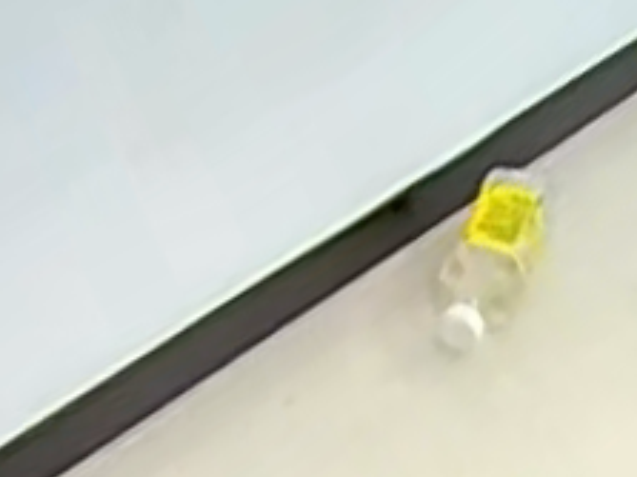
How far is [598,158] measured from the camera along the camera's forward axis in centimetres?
137.1

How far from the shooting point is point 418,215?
52.12 inches

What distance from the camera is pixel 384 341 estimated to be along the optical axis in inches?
49.13

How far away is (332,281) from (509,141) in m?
0.196

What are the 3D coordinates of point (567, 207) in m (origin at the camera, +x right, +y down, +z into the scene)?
(0.195, -0.025, 1.313)

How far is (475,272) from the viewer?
1.232m

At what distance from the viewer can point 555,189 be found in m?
1.333

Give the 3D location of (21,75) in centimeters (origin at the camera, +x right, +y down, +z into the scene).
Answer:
(-16.4, -9.0, 94.9)

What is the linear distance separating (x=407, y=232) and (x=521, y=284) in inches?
4.74

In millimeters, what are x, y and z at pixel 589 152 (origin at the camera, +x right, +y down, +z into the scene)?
(225, -71, 1383)

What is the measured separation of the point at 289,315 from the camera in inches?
50.23

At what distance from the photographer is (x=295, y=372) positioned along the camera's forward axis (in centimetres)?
123.4

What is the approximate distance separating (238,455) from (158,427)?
0.198 ft

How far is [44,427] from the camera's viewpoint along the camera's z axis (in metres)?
1.151

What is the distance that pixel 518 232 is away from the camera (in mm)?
1270
